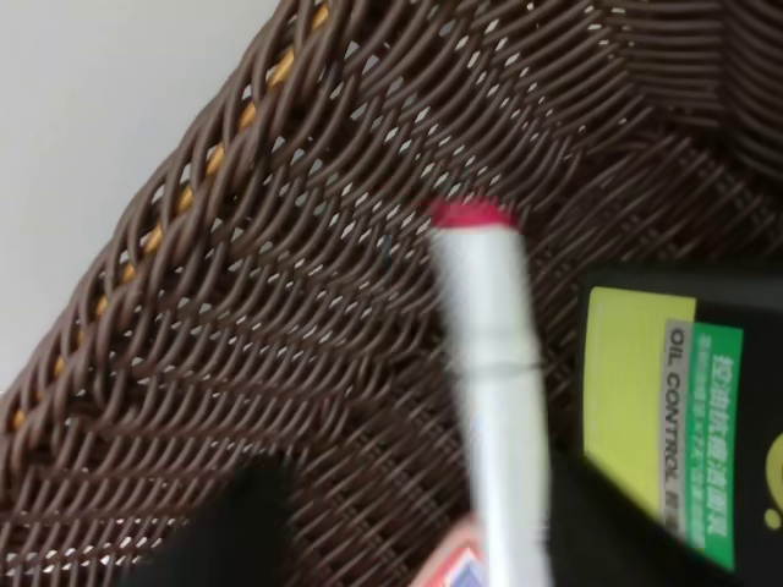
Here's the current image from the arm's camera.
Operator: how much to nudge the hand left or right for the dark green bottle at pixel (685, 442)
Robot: right 0.048 m
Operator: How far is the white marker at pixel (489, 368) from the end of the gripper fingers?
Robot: around 0.059 m
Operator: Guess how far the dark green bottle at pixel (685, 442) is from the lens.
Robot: around 0.133 m
